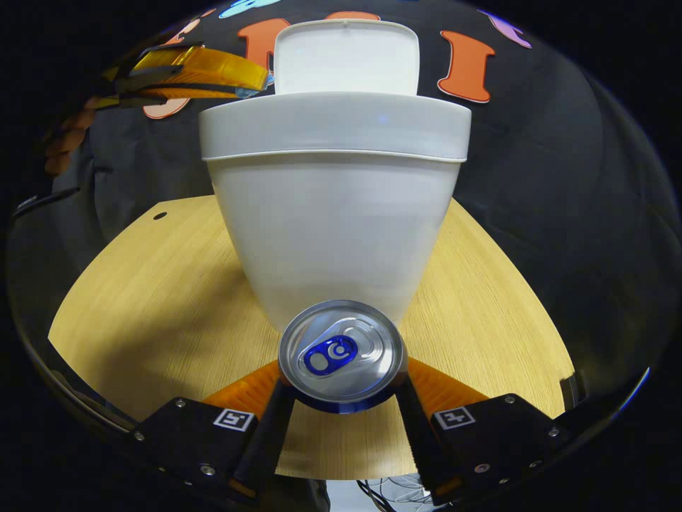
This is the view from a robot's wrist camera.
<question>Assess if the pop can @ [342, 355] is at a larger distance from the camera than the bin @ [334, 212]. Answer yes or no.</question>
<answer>no</answer>
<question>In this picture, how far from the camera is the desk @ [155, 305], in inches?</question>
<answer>9.2 inches</answer>
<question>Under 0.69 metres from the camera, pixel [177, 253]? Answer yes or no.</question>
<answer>yes</answer>
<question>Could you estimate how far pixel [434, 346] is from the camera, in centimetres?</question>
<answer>22.1 centimetres</answer>
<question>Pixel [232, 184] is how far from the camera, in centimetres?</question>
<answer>12.7 centimetres</answer>
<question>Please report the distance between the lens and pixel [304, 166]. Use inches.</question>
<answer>4.6 inches</answer>
